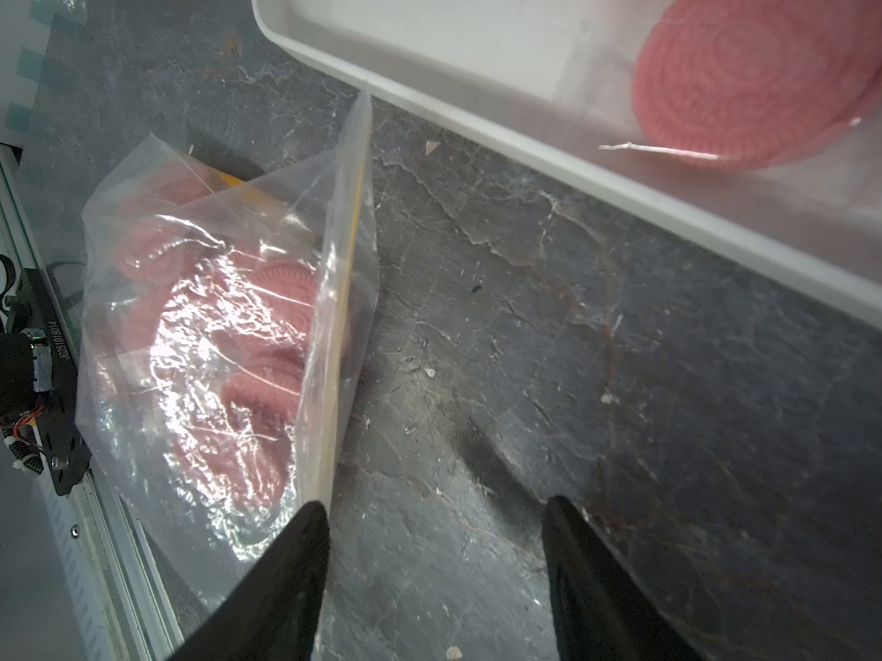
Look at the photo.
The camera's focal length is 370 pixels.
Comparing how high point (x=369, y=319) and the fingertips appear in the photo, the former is higher.
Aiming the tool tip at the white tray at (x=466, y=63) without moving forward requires 1.1 centimeters to the right and 10.4 centimeters up.
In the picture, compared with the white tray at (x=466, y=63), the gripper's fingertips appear lower.
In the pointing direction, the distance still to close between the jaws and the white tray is 8.5 centimeters.
